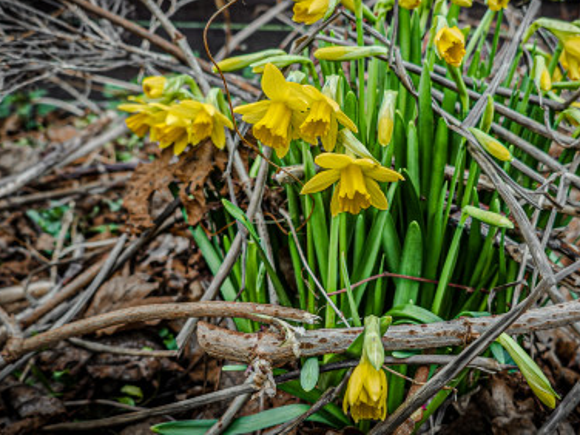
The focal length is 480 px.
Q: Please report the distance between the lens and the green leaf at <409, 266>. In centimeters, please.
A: Roughly 30.4 cm.
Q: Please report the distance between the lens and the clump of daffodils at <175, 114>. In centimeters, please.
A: Roughly 33.9 cm.
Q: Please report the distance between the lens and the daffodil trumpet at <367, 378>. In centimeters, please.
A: Roughly 24.5 cm.
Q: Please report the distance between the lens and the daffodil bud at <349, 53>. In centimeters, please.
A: Roughly 28.7 cm.
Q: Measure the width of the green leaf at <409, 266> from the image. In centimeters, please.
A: My estimate is 1.3 cm.
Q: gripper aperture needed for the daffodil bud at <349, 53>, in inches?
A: 0.3 in or so.
